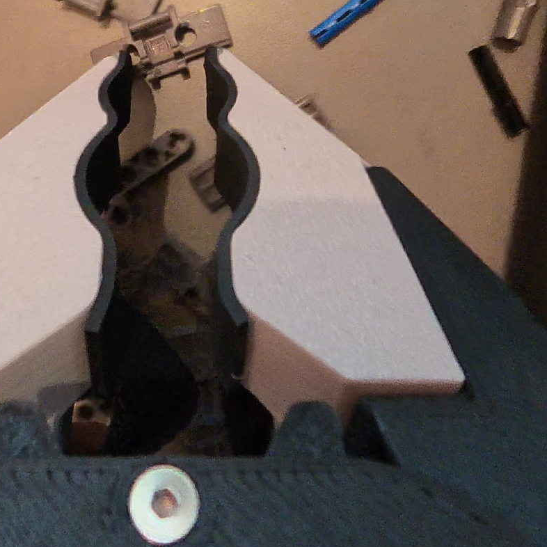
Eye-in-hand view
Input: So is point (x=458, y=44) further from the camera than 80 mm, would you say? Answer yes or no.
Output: yes
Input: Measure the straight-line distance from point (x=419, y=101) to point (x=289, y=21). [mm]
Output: 40
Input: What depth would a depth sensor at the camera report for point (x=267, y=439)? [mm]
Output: 171
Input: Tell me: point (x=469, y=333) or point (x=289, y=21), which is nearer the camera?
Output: point (x=469, y=333)
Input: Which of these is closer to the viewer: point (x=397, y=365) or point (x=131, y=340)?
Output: point (x=397, y=365)
